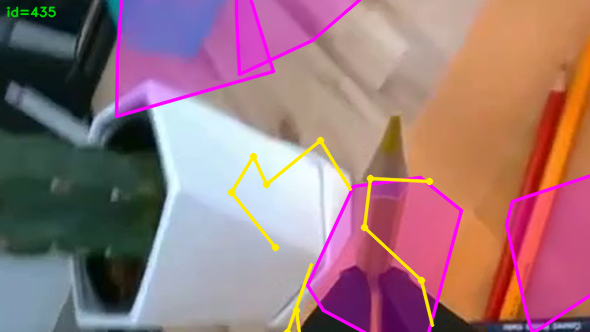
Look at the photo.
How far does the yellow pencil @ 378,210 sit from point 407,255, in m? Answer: 0.201 m
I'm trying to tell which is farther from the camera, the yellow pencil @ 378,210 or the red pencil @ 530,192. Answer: the red pencil
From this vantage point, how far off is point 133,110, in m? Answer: 0.310 m
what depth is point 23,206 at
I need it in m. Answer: 0.251 m
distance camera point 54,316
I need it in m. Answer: 3.308 m
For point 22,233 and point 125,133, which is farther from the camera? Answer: point 125,133
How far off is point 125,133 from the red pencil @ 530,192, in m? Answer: 0.232 m
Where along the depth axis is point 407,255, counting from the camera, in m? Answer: 0.287 m
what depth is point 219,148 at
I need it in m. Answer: 0.288 m
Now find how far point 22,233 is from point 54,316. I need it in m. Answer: 3.463 m
